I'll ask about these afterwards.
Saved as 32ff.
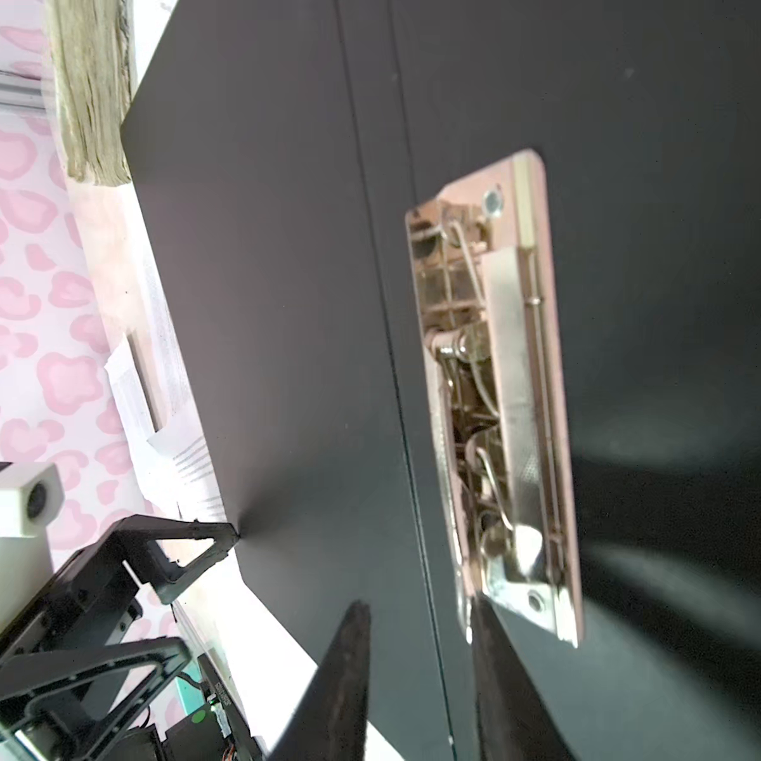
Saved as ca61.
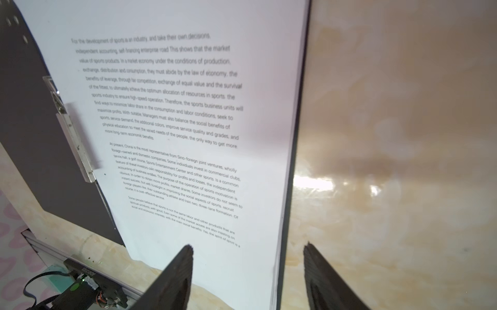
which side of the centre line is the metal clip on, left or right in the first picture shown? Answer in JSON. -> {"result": "right"}
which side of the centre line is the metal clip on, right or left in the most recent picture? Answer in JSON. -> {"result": "left"}
